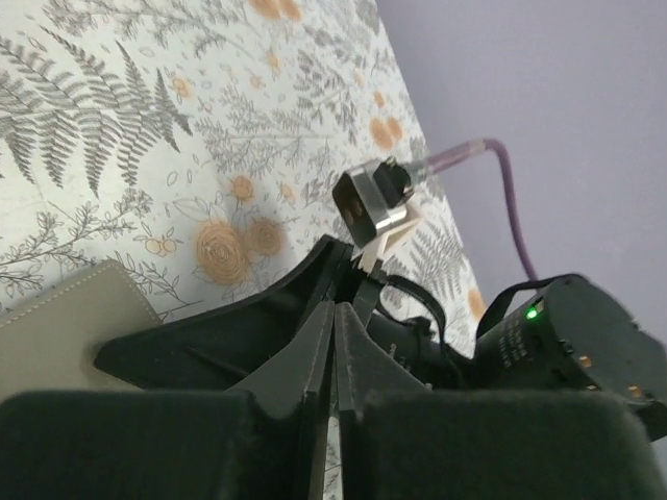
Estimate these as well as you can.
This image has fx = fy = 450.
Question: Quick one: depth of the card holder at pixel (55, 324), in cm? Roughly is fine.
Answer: The depth is 21 centimetres.

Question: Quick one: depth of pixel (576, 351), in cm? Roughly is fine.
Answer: The depth is 16 centimetres.

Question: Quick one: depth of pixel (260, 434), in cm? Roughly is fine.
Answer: The depth is 4 centimetres.

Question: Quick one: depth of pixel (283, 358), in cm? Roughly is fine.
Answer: The depth is 9 centimetres.

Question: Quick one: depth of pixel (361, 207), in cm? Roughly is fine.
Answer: The depth is 25 centimetres.

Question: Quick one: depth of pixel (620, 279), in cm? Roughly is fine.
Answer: The depth is 52 centimetres.

